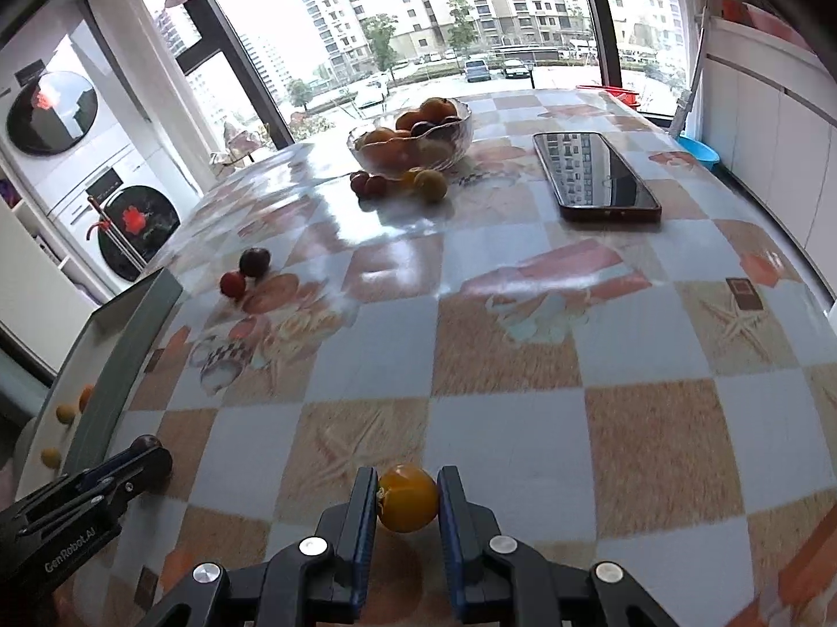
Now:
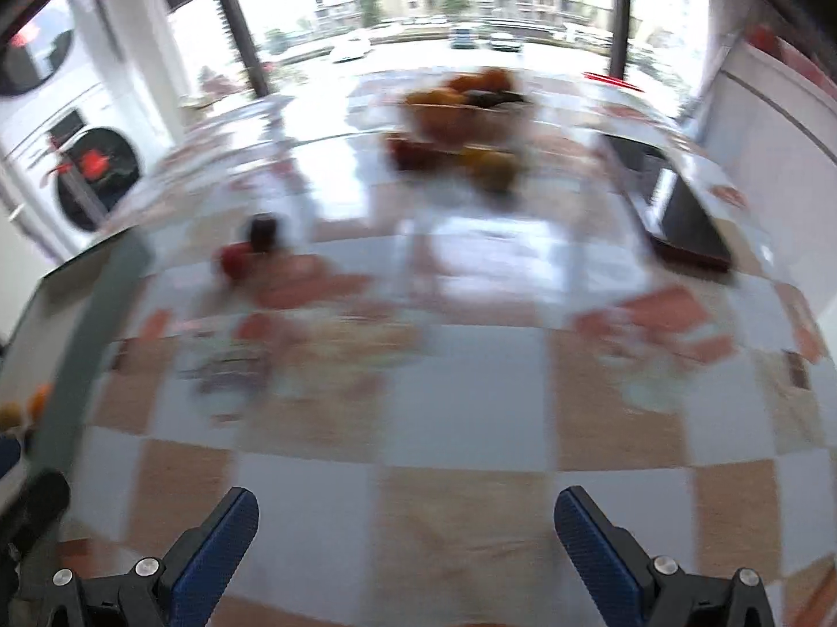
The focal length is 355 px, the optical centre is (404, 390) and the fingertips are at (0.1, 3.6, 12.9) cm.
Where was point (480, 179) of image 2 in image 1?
[419, 195]
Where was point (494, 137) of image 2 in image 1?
[437, 159]
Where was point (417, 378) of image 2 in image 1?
[337, 343]
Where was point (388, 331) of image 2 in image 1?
[326, 315]
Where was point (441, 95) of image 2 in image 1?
[385, 133]
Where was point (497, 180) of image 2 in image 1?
[429, 193]
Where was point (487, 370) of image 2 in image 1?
[389, 330]
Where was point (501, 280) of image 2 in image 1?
[414, 267]
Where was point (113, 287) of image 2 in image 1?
[148, 314]
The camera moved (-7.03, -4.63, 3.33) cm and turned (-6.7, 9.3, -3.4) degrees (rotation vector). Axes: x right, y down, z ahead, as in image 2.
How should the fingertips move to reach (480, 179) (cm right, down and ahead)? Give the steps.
Same point in image 1: (419, 195)
Lens distortion: too large to triangulate
Depth by eye ≈ 19.6 cm
Right of the camera ≈ 4.9 cm
Down from the camera ≈ -13.6 cm
From the fingertips = (right, down, depth) − fingertips = (4.9, -13.6, 19.6) − (0.1, 3.6, 12.9) = (4.8, -17.2, 6.7) cm
Is that point where the fingertips would close? no
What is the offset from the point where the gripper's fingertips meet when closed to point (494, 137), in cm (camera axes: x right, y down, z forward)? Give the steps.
Same point in image 1: (437, 159)
Lens distortion: too large to triangulate
Depth by eye ≈ 20.5 cm
Right of the camera ≈ 6.6 cm
Down from the camera ≈ -18.5 cm
From the fingertips = (right, down, depth) − fingertips = (6.6, -18.5, 20.5) − (0.1, 3.6, 12.9) = (6.5, -22.1, 7.6) cm
Is that point where the fingertips would close? no
